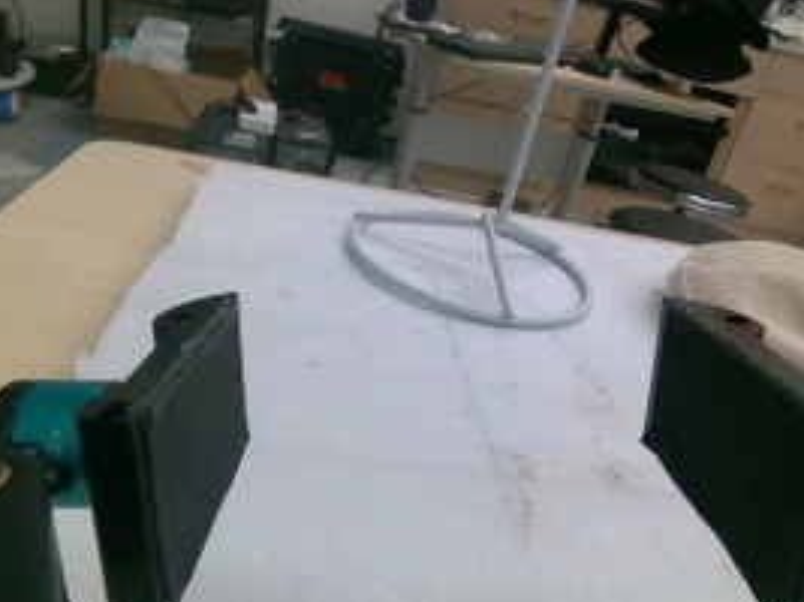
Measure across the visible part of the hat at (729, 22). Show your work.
True size: about 24.6 cm
Edges: (665, 1), (765, 34)
Apparent size = sqrt((765 - 665)^2 + (34 - 1)^2) = 105 px
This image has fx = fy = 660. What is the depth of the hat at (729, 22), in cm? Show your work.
Distance = focal length * true size / apparent size = 660 * 24.6 / 105 = 154.6 cm
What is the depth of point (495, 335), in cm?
29.9
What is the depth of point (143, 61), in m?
2.377
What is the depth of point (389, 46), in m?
2.679
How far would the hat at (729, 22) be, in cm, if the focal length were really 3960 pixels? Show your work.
Distance = focal length * true size / apparent size = 3960 * 24.6 / 105 = 927.8 cm
